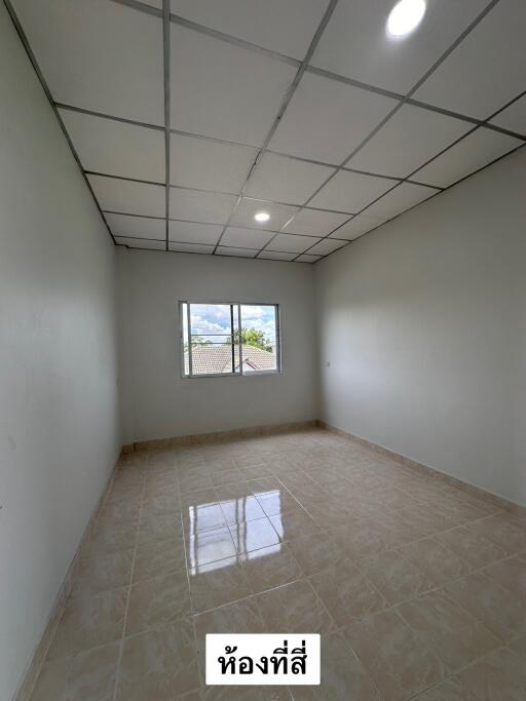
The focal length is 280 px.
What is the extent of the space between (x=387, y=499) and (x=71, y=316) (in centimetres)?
308

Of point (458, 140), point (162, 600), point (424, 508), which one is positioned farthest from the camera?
point (424, 508)

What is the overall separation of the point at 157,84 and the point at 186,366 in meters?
3.36

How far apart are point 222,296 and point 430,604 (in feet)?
13.2

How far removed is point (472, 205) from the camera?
8.27ft

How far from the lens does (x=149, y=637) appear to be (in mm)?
1386

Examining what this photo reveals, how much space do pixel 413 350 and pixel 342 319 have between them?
4.49 feet

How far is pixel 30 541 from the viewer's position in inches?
49.9

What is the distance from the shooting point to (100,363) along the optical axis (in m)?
2.77

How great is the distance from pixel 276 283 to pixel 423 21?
11.7 feet

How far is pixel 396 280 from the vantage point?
11.0 feet

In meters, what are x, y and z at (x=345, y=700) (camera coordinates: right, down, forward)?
(0.34, 1.44, 1.13)

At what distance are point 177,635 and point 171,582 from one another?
1.17ft

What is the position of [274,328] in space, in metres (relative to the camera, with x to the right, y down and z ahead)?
(0.21, -0.38, 4.88)

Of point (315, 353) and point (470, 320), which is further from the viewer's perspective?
point (315, 353)

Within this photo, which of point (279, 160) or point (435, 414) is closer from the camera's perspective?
point (279, 160)

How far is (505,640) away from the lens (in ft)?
4.39

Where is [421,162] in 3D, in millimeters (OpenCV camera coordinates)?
(1312, -1554, 2273)

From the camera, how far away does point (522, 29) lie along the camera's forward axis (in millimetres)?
1310

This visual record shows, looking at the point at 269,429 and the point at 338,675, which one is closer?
the point at 338,675

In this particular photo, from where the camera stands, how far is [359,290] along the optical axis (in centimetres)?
398

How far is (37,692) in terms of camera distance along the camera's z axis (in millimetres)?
1179

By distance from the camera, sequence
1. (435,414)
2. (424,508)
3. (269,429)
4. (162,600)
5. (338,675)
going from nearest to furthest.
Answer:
(338,675)
(162,600)
(424,508)
(435,414)
(269,429)
